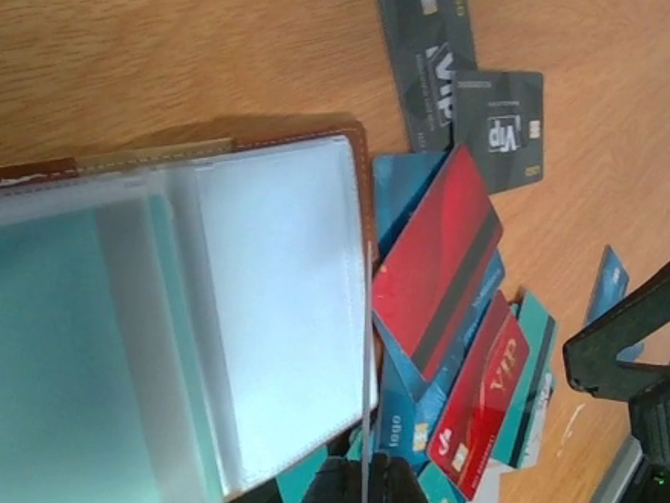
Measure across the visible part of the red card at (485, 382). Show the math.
Actual size ≈ 8.3 cm
Endpoints: (448, 478), (511, 315)
Size in the image = √((511 − 448)² + (478 − 315)²) = 175 px
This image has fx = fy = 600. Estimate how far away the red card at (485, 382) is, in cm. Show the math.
Depth = focal length × actual size ÷ size in the image = 600 × 8.3 ÷ 175 = 28.5 cm
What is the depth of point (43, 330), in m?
0.123
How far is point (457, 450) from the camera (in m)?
0.259
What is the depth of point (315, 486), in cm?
8.0
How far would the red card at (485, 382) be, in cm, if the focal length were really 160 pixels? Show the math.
Depth = focal length × actual size ÷ size in the image = 160 × 8.3 ÷ 175 = 7.6 cm
